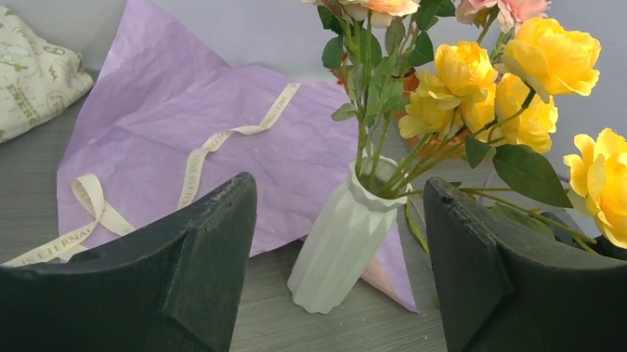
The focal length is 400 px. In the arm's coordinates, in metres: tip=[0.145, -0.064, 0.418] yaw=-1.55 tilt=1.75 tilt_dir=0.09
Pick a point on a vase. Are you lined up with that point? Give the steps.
Vase: at (357, 217)
Spot straight below the gripper: below the picture
Offset right in the picture ≈ 0.089 m
Offset up in the picture ≈ 0.164 m
Picture right, in the arm's axes = (cos(yaw), sin(yaw)) = (cos(-1.55), sin(-1.55)) = (0.021, -1.000)
Picture up, in the arm's axes = (-sin(yaw), cos(yaw)) = (1.000, 0.021)
Move = offset right · picture right + offset up · picture up = 0.089 · (0.021, -1.000) + 0.164 · (1.000, 0.021) = (0.166, -0.086) m
Target = tip + move = (0.145, -0.064) + (0.166, -0.086) = (0.311, -0.150) m
Length of the move = √(0.166² + (-0.086)²) = 0.187 m
Lined up (within 0.02 m)? 0.187 ≥ 0.02, so no
